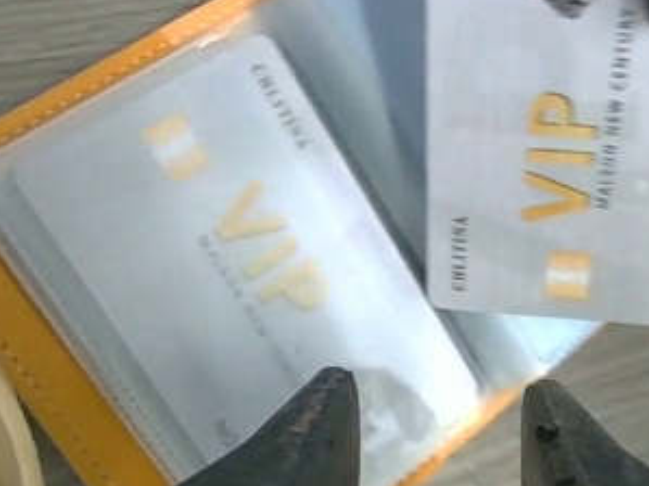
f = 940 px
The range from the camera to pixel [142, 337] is 17.4 centimetres.
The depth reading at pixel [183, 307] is 17.6 centimetres.
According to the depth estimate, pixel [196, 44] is 18.3 centimetres from the camera.
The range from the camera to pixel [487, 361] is 19.5 centimetres.
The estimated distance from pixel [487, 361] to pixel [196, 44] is 8.6 centimetres.
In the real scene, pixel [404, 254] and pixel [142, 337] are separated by 5.4 centimetres, point to point.
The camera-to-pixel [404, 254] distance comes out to 19.0 centimetres.
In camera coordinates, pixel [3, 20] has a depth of 17.9 centimetres.
